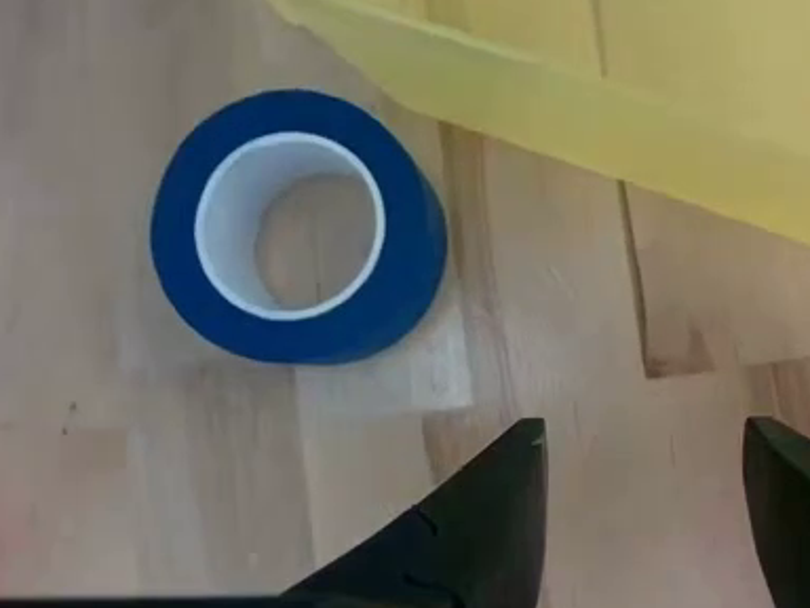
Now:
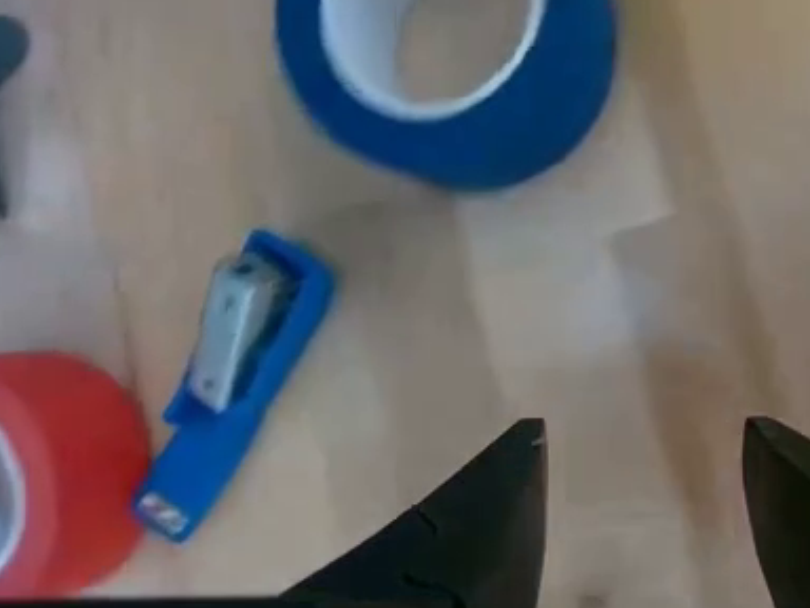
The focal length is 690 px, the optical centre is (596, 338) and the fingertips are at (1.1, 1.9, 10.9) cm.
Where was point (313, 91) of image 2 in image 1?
[182, 290]
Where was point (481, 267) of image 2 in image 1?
[310, 429]
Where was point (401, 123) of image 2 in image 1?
[269, 320]
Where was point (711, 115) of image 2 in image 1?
[511, 325]
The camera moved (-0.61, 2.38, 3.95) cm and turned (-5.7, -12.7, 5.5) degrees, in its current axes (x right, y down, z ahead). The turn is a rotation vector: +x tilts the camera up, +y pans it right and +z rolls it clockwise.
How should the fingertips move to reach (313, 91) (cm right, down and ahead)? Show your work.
Same point in image 1: (182, 290)
Lens distortion: small
Corrected for the turn = (182, 290) rotated by (5.7, 12.7, -5.5) degrees = (360, 258)
Shift in y = 258 − 91 = 167 px
Pixels from centre = 258 − 338 = -80 px
Depth = (focal length × move down − pixels from centre × move ahead) ÷ shift = (690 × 2.38 − (-80) × 3.95) ÷ 167 = (1642.2 − (-316)) ÷ 167 = 1958.2 ÷ 167 = 11.7 cm
Right of the camera = (x − centre x) × depth ÷ focal length = (313 − 596) × 11.7 ÷ 690 = -4.8 cm
Down from the camera = (y − centre y) × depth ÷ focal length = (91 − 338) × 11.7 ÷ 690 = -4.2 cm
Offset = (right, down, depth) − fingertips = (-4.8, -4.2, 11.7) − (1.1, 1.9, 10.9) = (-5.9, -6.1, 0.8) cm
Between the fingers? no
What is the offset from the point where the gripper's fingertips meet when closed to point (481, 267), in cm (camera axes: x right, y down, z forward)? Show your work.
Same point in image 1: (310, 429)
Lens distortion: small
Corrected for the turn = (310, 429) rotated by (5.7, 12.7, -5.5) degrees = (484, 374)
Shift in y = 374 − 267 = 107 px
Pixels from centre = 374 − 338 = 36 px
Depth = (focal length × move down − pixels from centre × move ahead) ÷ shift = (690 × 2.38 − 36 × 3.95) ÷ 107 = (1642.2 − 142.2) ÷ 107 = 1500 ÷ 107 = 14.0 cm
Right of the camera = (x − centre x) × depth ÷ focal length = (481 − 596) × 14.0 ÷ 690 = -2.3 cm
Down from the camera = (y − centre y) × depth ÷ focal length = (267 − 338) × 14.0 ÷ 690 = -1.4 cm
Offset = (right, down, depth) − fingertips = (-2.3, -1.4, 14.0) − (1.1, 1.9, 10.9) = (-3.4, -3.3, 3.1) cm
Between the fingers? no
